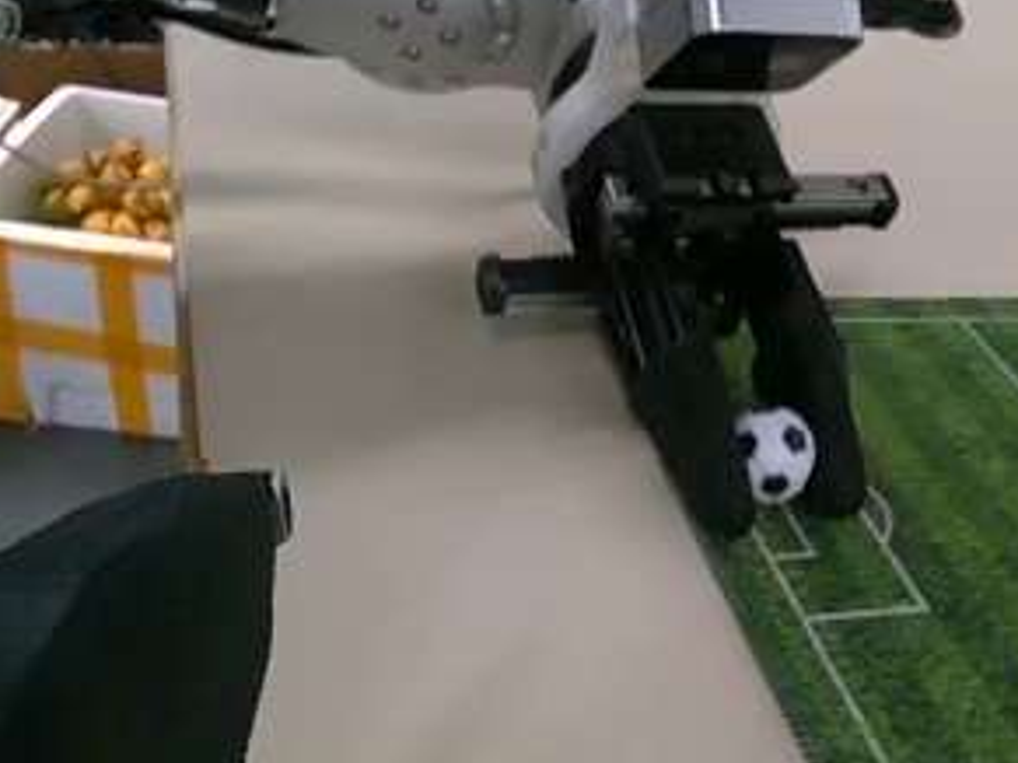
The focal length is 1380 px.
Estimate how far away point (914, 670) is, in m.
0.28
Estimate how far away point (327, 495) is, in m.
0.30
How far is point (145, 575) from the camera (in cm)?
7.8
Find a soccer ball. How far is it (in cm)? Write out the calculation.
Pixel: (774, 456)
Opposite edges: (769, 411), (791, 499)
Apparent span = √((791 − 769)² + (499 − 411)²) = 91 px
Actual span ≈ 2.1 cm
Depth = focal length × actual span ÷ apparent span = 1380 × 2.1 ÷ 91 = 31.8 cm
